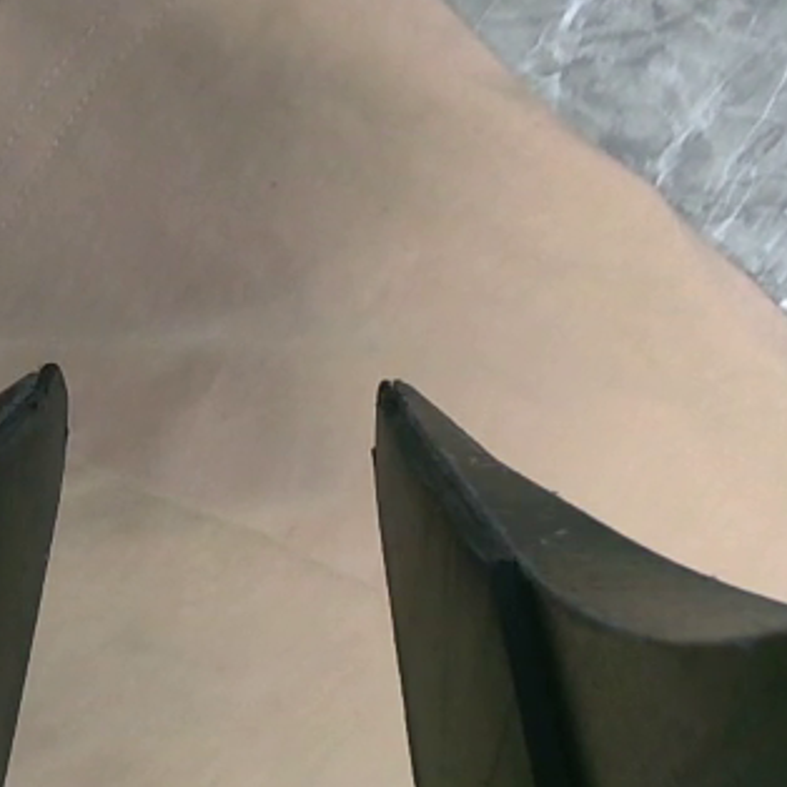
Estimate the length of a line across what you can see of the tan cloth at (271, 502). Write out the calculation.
True span ≈ 19.8 cm
Opposite edges: (8, 783), (600, 153)
Apparent span = √((600 - 8)² + (783 - 153)²) = 865 px
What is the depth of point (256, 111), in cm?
18.6
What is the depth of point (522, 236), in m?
0.217
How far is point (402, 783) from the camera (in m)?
0.277
